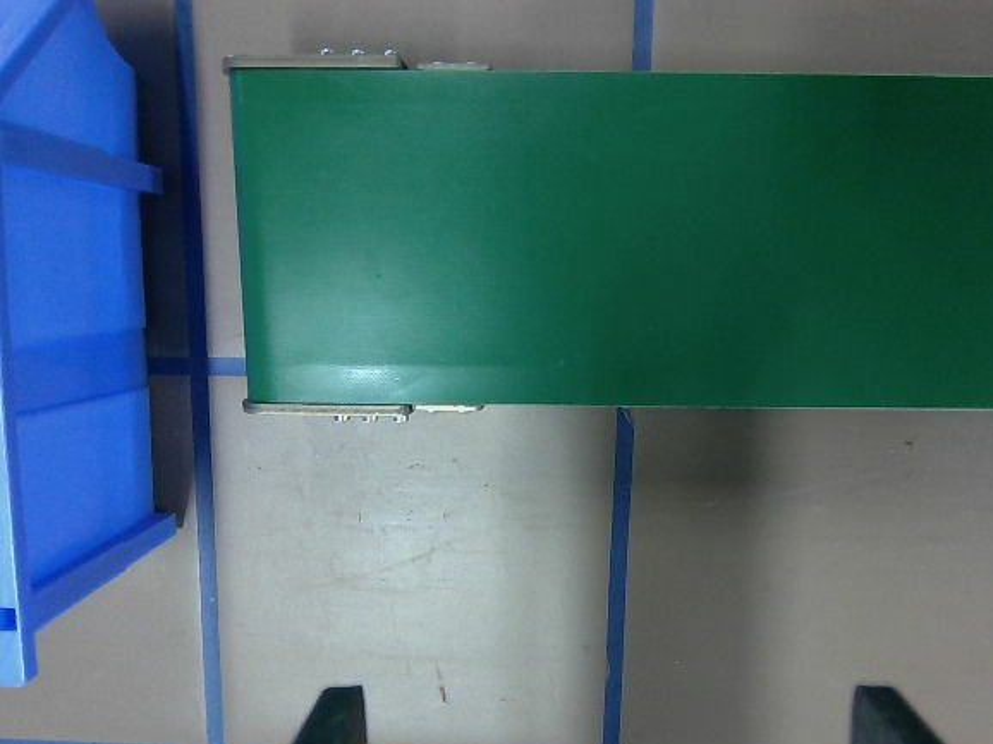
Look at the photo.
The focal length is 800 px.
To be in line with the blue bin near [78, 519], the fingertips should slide 24 cm to the left.
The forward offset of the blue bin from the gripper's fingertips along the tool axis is 22 cm.
